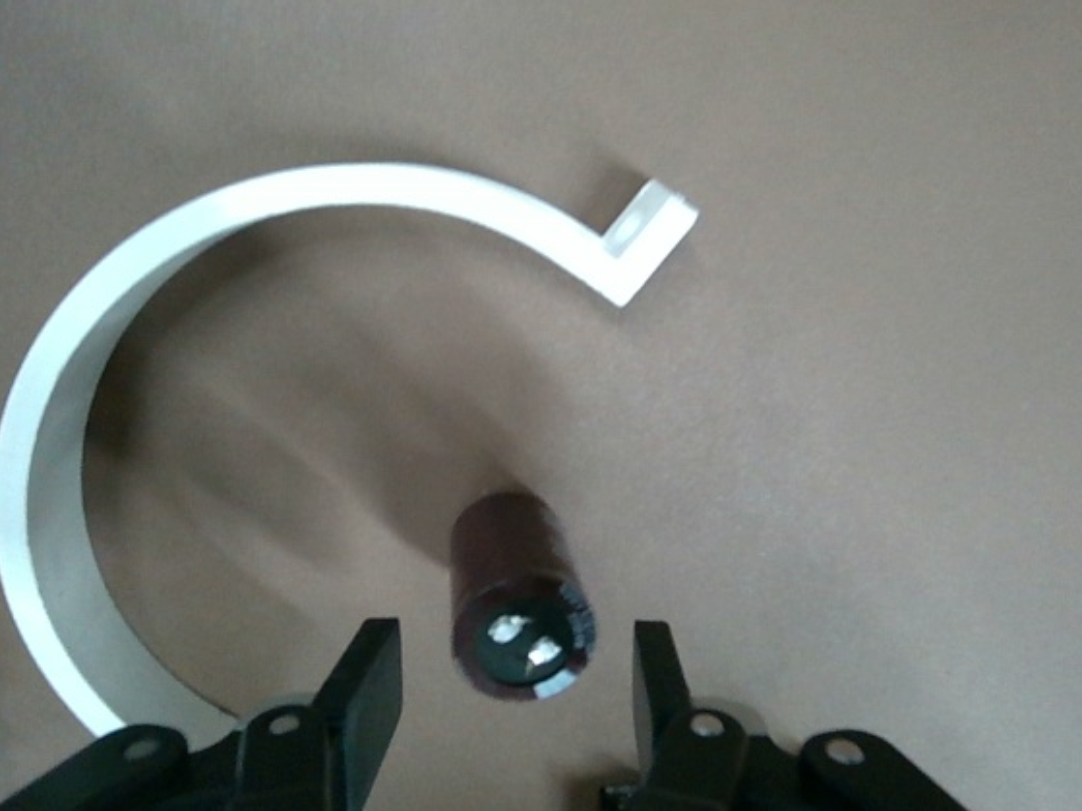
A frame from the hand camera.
If a robot misplaced the curved white clamp onto the capacitor's location, which direction in the image fixes it, right or left?
(A) left
(B) right
(A)
A box must be placed so both the capacitor and the curved white clamp are to its right in the image. Which one should it sit just beside, the capacitor or the curved white clamp?
(A) the curved white clamp
(B) the capacitor
(A)
